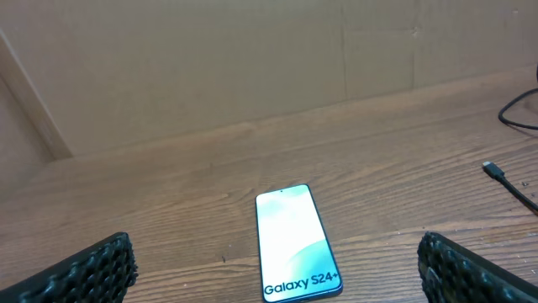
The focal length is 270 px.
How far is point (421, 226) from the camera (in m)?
0.291
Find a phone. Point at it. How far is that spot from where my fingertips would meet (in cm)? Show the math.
Where the fingertips would meet: pixel (267, 248), depth ~ 9.5 cm
Phone: pixel (301, 278), depth ~ 26.1 cm
Forward = object depth - fingertip depth = 26.1 - 9.5 = 16.6 cm
Right of the fingertips ~ 3.1 cm
Down from the fingertips ~ 8.7 cm
Straight-line distance = sqrt(forward**2 + right**2 + down**2) = sqrt(16.6**2 + 3.1**2 + 8.7**2) = 19.0 cm
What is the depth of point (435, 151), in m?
0.396
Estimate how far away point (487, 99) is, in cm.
48.9
